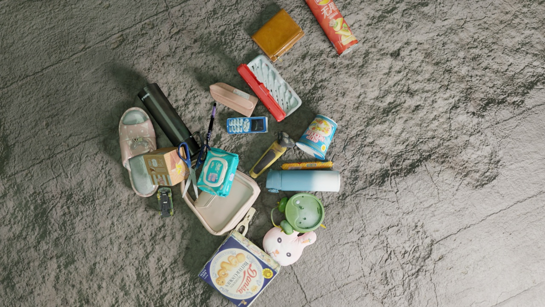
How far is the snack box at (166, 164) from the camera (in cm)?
113.8
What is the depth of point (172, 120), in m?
1.13
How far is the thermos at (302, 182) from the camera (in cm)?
117.2
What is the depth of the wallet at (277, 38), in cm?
118.0
